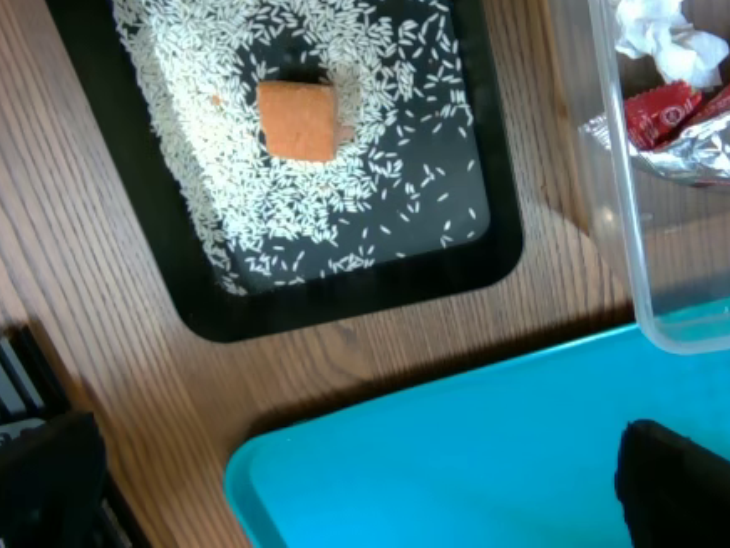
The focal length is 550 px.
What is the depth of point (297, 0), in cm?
26.9
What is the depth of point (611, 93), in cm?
19.1
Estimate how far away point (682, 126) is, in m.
0.24
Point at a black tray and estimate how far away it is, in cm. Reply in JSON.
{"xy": [223, 315], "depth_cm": 31.6}
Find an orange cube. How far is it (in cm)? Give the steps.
Location: (298, 104)
Opposite edges: (297, 84), (297, 160)
Span in the image = 160 − 84 = 76 px
Physical span ≈ 3.7 cm
Distance from the camera = focal length × physical span / span in the image = 550 × 3.7 / 76 = 26.8 cm
